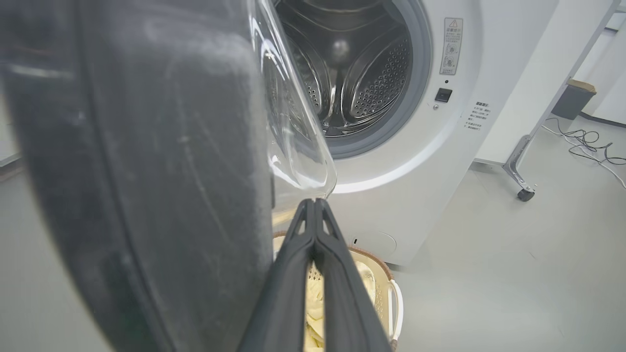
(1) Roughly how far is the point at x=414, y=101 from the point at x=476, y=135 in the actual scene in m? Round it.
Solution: 0.12
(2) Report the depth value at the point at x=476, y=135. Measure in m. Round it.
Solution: 0.41
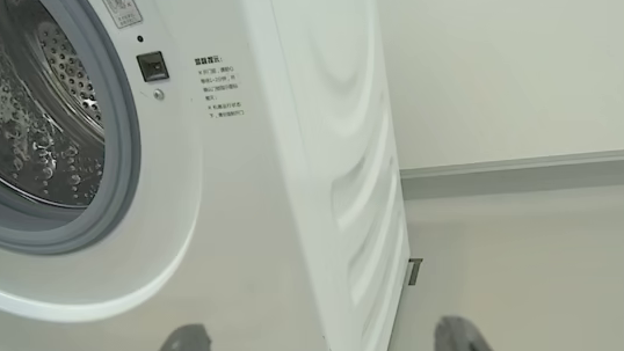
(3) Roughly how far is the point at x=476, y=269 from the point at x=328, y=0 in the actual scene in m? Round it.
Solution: 0.53
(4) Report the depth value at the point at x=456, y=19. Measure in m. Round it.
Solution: 1.01
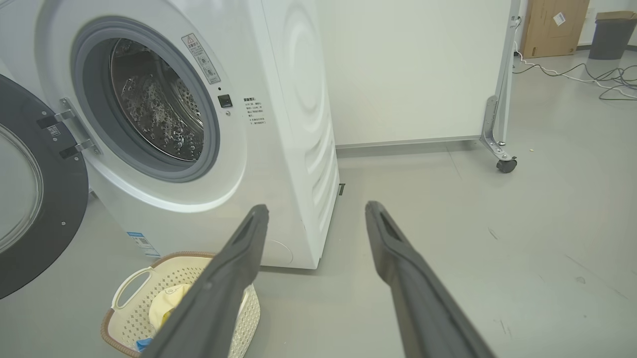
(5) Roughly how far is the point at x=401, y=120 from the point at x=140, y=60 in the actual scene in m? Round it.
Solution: 0.90
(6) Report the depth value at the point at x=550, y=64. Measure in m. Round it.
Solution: 2.00
